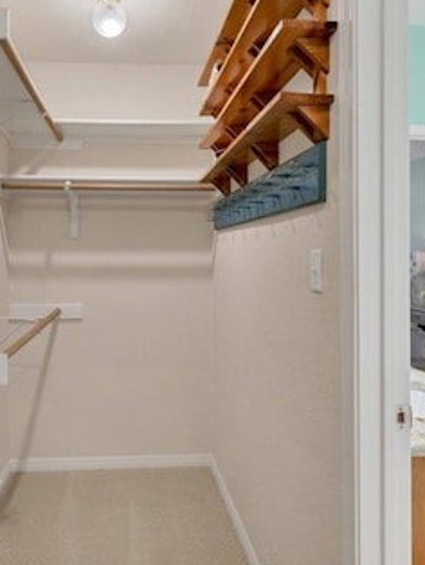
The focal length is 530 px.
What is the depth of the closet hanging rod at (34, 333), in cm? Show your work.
Edge pixels: (4, 355), (61, 309)
Physical size ≈ 27.5 cm
Apparent size = √((61 − 4)² + (355 − 309)²) = 73 px
Distance = focal length × physical size / apparent size = 530 × 27.5 / 73 = 199.7 cm
